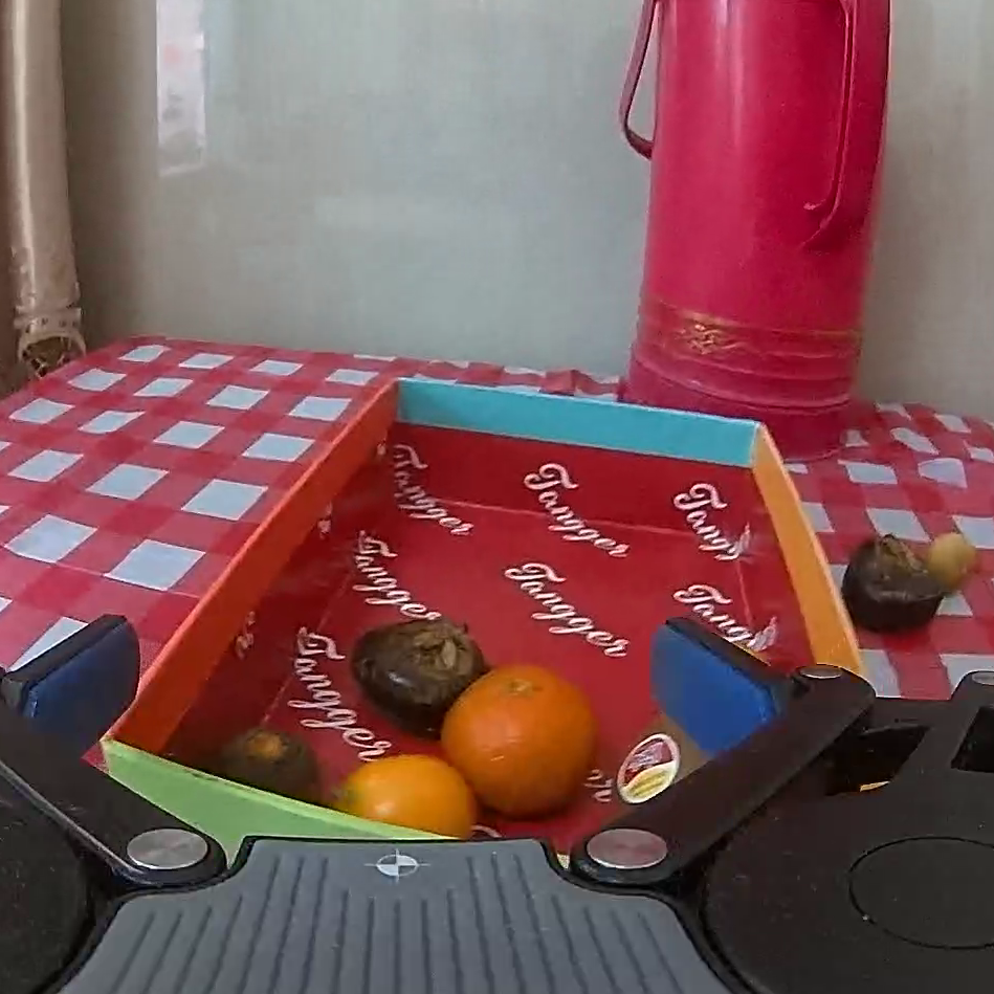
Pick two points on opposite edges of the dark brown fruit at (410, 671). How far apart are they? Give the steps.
True size ≈ 3.4 cm
Opposite edges: (381, 710), (449, 621)
Size in pixels = √((449 - 381)² + (710 - 621)²) = 112 px
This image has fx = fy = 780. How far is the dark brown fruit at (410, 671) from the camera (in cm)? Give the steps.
Distance = focal length · true size / size in pixels = 780 · 3.4 / 112 = 23.7 cm
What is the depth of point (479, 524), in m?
0.341
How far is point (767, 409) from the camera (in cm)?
40.2
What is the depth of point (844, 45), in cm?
29.4
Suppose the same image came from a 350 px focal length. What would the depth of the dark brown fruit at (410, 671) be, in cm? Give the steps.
Distance = focal length · true size / size in pixels = 350 · 3.4 / 112 = 10.6 cm
